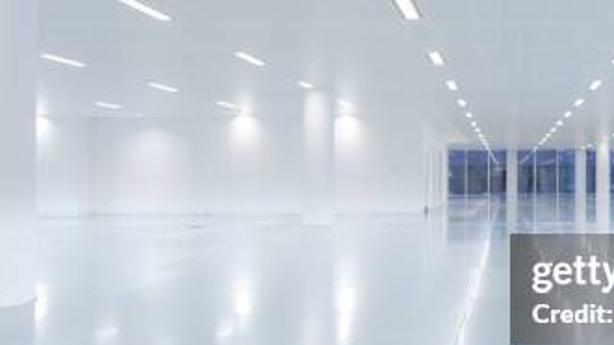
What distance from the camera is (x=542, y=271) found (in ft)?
43.2

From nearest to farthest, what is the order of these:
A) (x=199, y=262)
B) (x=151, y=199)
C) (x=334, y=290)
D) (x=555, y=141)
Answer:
(x=334, y=290)
(x=199, y=262)
(x=151, y=199)
(x=555, y=141)

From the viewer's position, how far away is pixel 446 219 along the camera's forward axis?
32.5 m

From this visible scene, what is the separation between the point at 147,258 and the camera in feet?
56.7

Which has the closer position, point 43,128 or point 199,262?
point 199,262

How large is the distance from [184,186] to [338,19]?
81.7 ft

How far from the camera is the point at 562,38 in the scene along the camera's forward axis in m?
16.8

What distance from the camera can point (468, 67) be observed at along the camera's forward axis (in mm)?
21225

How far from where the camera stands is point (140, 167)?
131ft

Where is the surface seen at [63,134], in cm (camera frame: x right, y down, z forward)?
(-1177, -185, 3946)

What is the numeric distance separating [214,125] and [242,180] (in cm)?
308

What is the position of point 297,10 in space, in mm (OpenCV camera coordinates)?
(-159, -3144, 15028)

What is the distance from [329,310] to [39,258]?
10.1 meters

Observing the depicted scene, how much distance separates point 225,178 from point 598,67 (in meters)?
21.9

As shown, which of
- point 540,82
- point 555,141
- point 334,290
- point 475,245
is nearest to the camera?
point 334,290

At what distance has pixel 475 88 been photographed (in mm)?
25452

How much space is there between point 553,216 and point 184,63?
62.1 feet

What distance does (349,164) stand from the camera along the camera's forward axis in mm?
37341

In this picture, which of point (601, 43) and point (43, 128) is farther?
point (43, 128)

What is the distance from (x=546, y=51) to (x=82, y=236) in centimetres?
1510

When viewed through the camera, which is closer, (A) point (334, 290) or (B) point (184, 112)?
(A) point (334, 290)

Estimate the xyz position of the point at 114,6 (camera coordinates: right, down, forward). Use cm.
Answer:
(-360, -314, 1514)

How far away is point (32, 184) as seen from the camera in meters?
11.2
